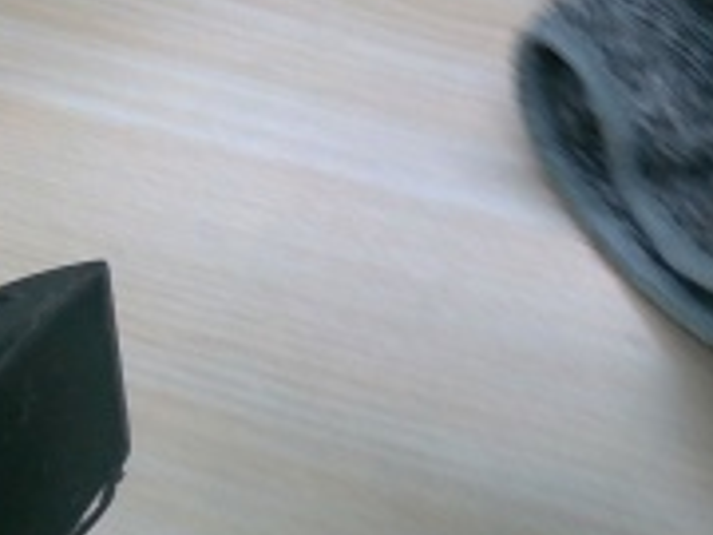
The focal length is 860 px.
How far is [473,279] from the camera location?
0.164 meters

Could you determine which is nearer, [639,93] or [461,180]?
[639,93]

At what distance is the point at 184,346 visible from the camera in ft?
0.544

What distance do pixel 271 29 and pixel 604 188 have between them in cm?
8.7

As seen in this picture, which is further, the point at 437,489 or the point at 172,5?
the point at 172,5

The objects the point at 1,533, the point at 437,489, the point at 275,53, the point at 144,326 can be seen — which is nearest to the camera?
the point at 1,533

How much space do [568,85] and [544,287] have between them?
0.128 feet

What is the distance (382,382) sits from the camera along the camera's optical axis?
0.514ft

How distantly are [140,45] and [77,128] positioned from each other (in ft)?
0.083

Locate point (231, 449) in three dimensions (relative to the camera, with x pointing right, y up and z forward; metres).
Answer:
(-0.021, -0.032, 0.155)

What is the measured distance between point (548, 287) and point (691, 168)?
0.034m

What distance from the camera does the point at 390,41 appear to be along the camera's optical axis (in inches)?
7.65

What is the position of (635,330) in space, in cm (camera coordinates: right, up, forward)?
(5.2, -1.2, 15.4)

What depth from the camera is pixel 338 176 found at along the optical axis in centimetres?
17.9

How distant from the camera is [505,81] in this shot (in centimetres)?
18.5

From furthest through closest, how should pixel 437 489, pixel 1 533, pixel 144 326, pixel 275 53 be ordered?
pixel 275 53, pixel 144 326, pixel 437 489, pixel 1 533

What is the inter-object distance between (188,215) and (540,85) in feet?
0.247

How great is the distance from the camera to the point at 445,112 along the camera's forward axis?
183 mm

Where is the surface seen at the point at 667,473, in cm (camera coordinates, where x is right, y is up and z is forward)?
(5.3, -3.5, 14.2)

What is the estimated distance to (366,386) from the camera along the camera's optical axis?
6.18 inches

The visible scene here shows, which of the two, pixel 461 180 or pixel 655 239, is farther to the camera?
pixel 461 180

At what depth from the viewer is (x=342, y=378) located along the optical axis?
0.158 meters

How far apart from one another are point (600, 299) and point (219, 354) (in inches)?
2.82
